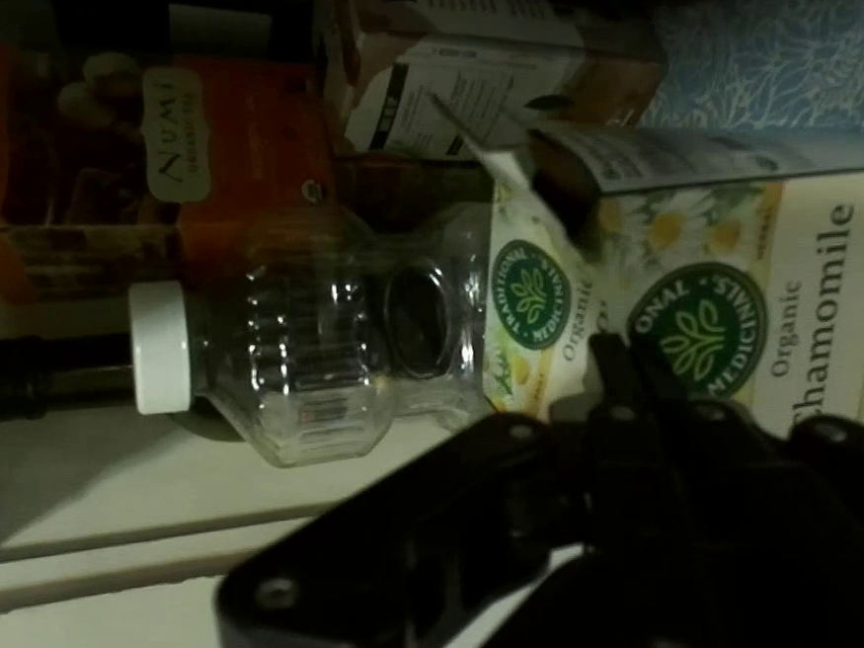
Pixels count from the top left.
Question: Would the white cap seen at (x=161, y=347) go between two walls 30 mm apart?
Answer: yep

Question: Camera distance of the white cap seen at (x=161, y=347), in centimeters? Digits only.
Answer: 20.7

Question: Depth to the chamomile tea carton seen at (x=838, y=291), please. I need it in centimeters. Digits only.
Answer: 18.4

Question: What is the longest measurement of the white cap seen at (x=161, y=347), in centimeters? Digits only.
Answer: 3.9

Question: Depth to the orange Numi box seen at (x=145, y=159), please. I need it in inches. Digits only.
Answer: 11.1

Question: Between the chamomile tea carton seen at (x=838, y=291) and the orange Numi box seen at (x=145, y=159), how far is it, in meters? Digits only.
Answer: 0.247

